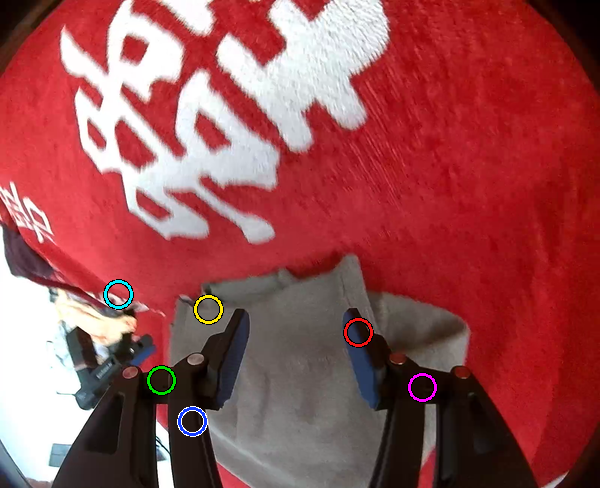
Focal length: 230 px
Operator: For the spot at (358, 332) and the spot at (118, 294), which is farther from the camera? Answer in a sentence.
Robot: Between the spot at (118, 294) and the spot at (358, 332), the one that lies farther from the camera is the spot at (118, 294).
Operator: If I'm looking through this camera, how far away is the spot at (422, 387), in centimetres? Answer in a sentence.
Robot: The distance from the camera to the spot at (422, 387) is 5.6 cm.
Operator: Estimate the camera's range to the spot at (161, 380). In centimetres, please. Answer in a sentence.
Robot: From the viewpoint of this photo, the spot at (161, 380) is 6.7 cm away.
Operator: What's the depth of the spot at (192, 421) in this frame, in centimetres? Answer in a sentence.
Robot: Seen from the camera, the spot at (192, 421) lies at a depth of 4.9 cm.
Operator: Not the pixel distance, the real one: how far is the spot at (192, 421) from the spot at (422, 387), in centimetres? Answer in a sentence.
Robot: The direct distance between the spot at (192, 421) and the spot at (422, 387) works out to 7.0 cm.
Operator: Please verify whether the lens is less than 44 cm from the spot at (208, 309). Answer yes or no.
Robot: Yes
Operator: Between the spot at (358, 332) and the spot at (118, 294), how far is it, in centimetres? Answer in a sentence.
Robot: The Euclidean distance from the spot at (118, 294) to the spot at (358, 332) measures 78.3 cm.
